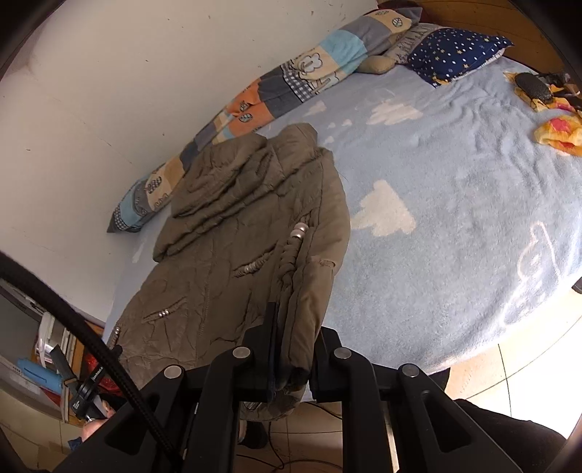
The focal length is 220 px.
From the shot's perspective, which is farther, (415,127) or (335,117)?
(335,117)

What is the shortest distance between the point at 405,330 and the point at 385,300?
0.042 m

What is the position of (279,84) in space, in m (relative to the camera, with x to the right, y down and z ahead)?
(-0.029, -0.592, 0.649)

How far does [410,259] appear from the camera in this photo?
0.723ft

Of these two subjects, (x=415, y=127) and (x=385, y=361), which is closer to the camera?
(x=385, y=361)

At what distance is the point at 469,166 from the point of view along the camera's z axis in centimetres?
21.4

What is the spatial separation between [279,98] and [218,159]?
41.2 cm

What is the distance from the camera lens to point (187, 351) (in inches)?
9.95

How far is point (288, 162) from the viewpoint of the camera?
37.4 centimetres

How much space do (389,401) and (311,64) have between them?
843 millimetres

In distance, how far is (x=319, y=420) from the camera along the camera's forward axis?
18.25 inches

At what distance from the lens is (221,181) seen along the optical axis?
42.3 centimetres

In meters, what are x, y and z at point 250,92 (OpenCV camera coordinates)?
(-0.140, -0.599, 0.696)

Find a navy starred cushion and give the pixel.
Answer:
(455, 47)

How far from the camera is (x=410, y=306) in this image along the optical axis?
0.649 ft

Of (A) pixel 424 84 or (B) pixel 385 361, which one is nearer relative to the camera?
(B) pixel 385 361

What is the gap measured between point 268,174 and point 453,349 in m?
0.375

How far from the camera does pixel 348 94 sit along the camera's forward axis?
0.552 meters
